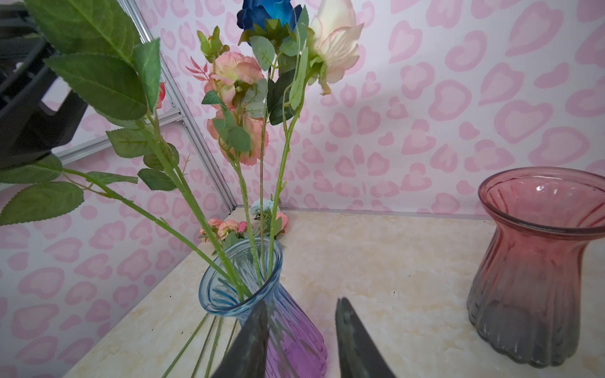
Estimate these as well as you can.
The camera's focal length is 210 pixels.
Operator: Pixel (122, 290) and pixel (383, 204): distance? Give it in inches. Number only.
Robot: 32.0
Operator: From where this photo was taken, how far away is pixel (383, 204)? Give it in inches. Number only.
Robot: 23.6
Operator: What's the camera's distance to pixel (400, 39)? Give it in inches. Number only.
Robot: 16.0
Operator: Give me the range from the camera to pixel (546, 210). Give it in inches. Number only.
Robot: 8.8
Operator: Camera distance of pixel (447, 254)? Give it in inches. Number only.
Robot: 16.6
